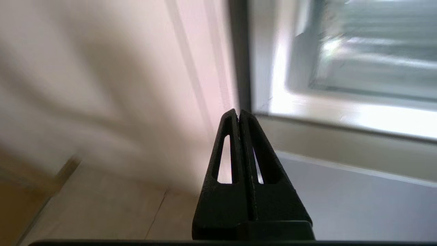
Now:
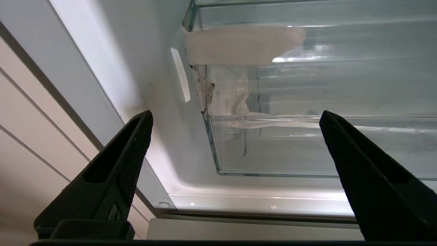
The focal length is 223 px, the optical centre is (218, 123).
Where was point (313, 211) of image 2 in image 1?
[378, 126]
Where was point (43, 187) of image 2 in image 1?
[176, 95]
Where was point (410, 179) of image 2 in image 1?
on the gripper
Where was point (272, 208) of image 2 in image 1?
[346, 120]
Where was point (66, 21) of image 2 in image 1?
out of view
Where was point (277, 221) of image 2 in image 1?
[347, 130]
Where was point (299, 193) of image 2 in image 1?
[371, 108]
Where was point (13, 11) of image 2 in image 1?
out of view
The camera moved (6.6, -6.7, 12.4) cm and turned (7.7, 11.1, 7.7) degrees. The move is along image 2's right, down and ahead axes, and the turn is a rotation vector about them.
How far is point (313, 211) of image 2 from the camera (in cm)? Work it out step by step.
In image 1: (378, 126)
Lens distortion: small
With the camera's turn undone = (378, 126) rotated by (-7.7, -11.1, -7.7) degrees = (321, 138)
Disparity in y = 138 - 211 = -73 px
Pixels from centre = 138 - 123 = 15 px
Depth = (focal length * move down - pixels from centre * move ahead) / disparity = (223 * (-6.7) - 15 * 12.4) / (-73) = (-1494.1 - 186) / (-73) = -1680.1 / (-73) = 23.0 cm
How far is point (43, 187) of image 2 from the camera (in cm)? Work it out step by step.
In image 1: (176, 95)
Lens distortion: small
With the camera's turn undone = (176, 95) rotated by (-7.7, -11.1, -7.7) degrees = (128, 134)
Disparity in x = 128 - 43 = 85 px
Pixels from centre = 128 - 218 = -90 px
Depth = (focal length * move right - pixels from centre * move ahead) / disparity = (223 * 6.6 - (-90) * 12.4) / 85 = (1471.8 - (-1116)) / 85 = 2587.8 / 85 = 30.4 cm
